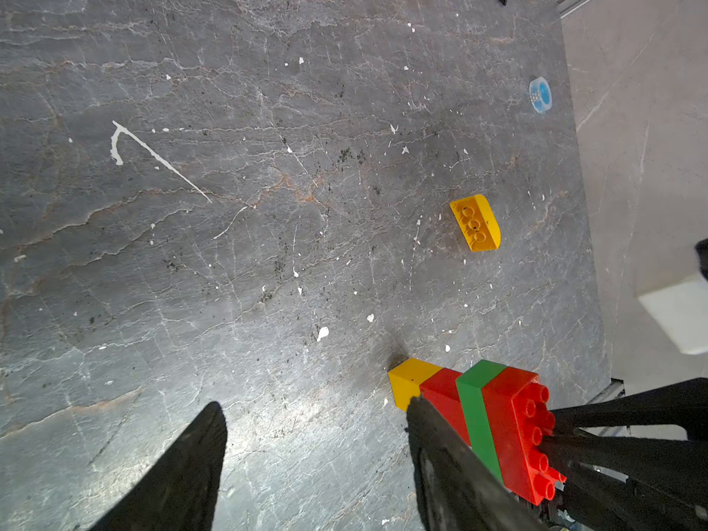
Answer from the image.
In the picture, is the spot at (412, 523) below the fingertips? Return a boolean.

True

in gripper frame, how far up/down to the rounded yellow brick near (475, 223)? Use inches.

1.4 in down

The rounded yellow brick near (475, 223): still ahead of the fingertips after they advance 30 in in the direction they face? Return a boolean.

False

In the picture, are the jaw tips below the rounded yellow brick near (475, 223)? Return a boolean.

True

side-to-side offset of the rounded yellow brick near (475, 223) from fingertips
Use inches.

7.1 in right

